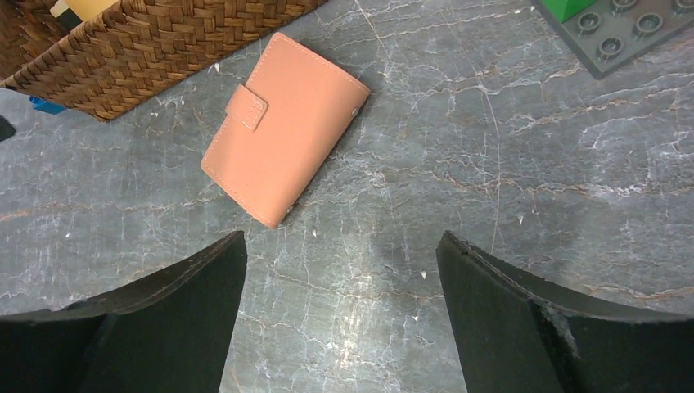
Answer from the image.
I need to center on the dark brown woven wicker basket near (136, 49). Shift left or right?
Left, that's it.
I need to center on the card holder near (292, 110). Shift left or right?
Left, that's it.
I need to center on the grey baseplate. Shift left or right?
Right, that's it.
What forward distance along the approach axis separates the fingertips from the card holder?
0.096 m or so.
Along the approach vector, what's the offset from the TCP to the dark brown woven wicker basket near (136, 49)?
0.155 m forward.
